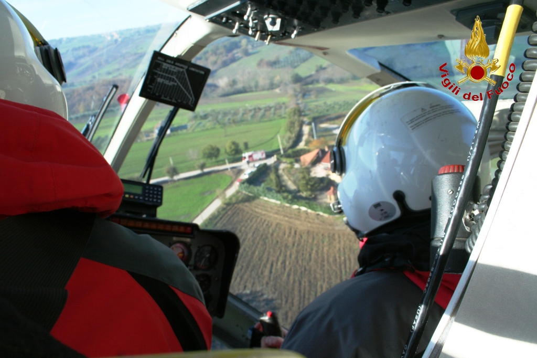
What size is the white flight helmet seen at (397, 154) along its longest edge?
~27.0 centimeters.
depth of the white flight helmet seen at (397, 154)
~86.9 centimeters.
